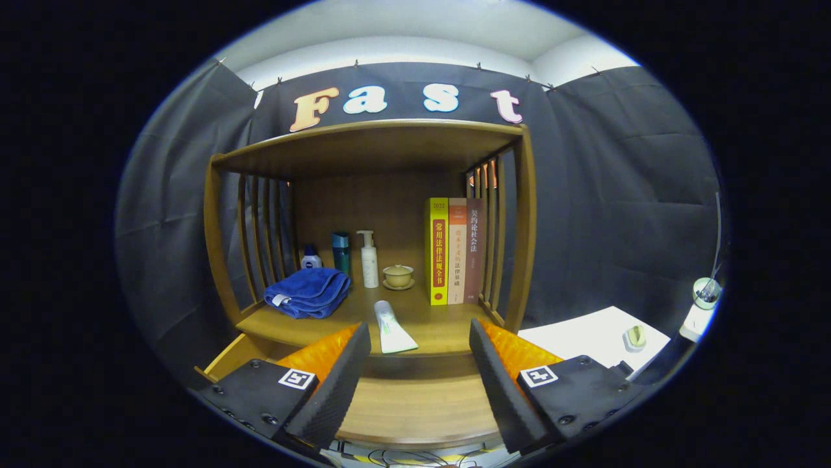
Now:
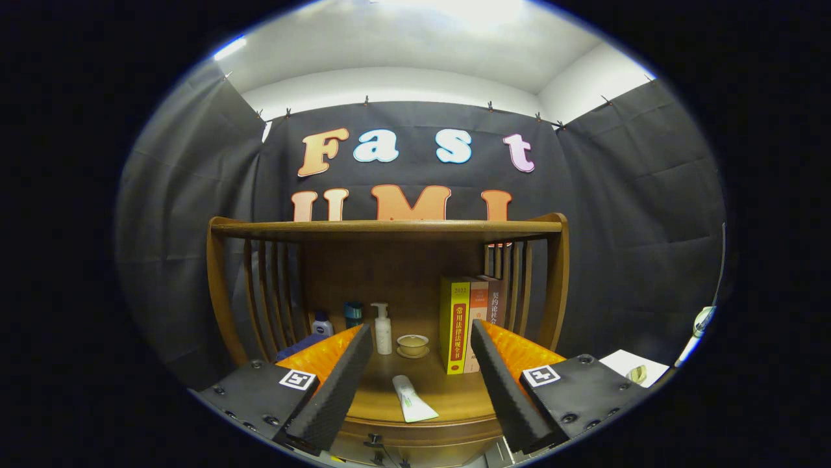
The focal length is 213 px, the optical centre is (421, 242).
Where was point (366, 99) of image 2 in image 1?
[356, 62]
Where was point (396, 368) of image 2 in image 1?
[380, 298]
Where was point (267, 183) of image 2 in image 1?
hidden
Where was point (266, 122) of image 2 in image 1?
[258, 92]
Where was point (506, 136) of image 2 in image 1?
[493, 91]
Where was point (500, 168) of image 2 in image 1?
[487, 119]
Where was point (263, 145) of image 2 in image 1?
[256, 110]
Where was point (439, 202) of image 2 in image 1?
hidden
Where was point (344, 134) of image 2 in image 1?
[334, 92]
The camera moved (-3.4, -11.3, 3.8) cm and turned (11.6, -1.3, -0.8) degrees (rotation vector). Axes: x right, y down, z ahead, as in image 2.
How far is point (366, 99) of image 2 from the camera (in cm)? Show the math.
Match in image 1: (356, 62)
Lens distortion: too large to triangulate
Estimated depth ≈ 111.4 cm
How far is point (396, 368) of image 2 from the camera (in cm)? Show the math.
Match in image 1: (380, 298)
Lens distortion: too large to triangulate
Estimated depth ≈ 49.0 cm
